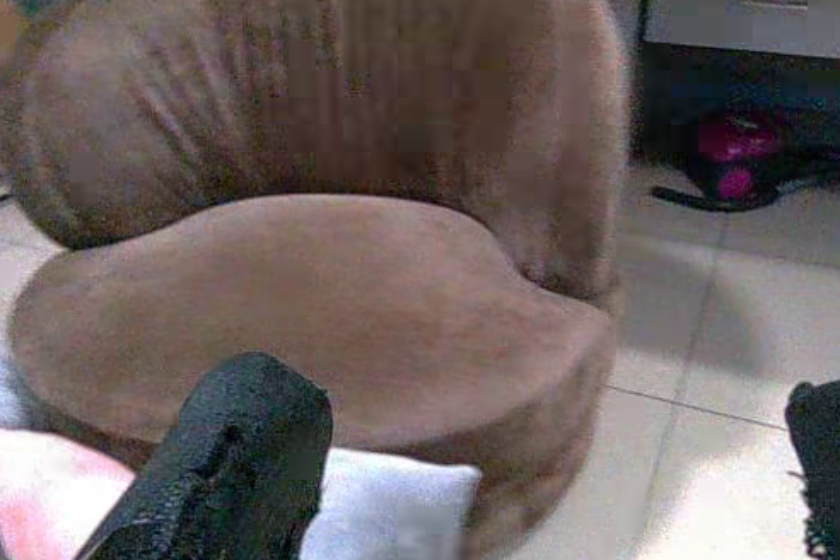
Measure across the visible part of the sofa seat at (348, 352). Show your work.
Real span ≈ 76.3 cm
Opposite edges: (57, 256), (592, 433)
Span in the image = √((592 − 57)² + (433 − 256)²) = 564 px
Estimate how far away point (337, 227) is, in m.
0.923
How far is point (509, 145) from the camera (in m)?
0.812
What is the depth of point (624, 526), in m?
0.980
